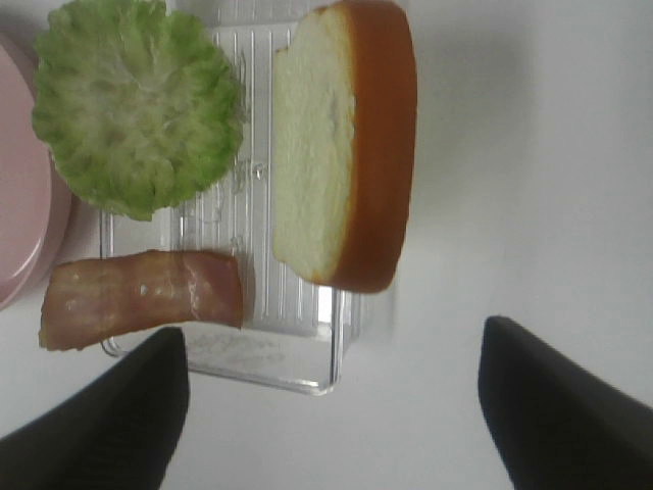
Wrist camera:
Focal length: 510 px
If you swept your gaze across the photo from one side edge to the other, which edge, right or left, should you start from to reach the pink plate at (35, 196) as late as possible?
right
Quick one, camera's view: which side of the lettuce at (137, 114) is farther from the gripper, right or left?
left
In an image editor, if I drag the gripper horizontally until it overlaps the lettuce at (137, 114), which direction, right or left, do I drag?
left
